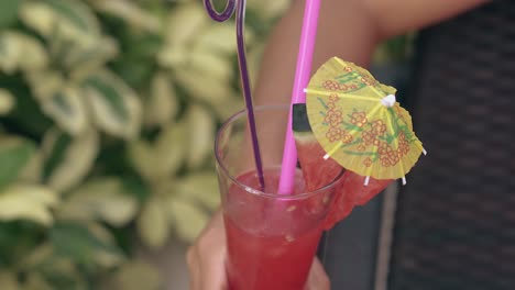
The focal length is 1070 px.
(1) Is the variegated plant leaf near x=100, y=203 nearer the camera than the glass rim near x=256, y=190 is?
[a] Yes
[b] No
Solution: [b] No
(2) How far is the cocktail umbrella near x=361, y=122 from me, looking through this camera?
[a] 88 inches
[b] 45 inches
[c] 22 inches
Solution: [c] 22 inches
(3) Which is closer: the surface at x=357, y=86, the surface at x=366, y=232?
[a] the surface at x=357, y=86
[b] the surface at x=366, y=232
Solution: [a] the surface at x=357, y=86
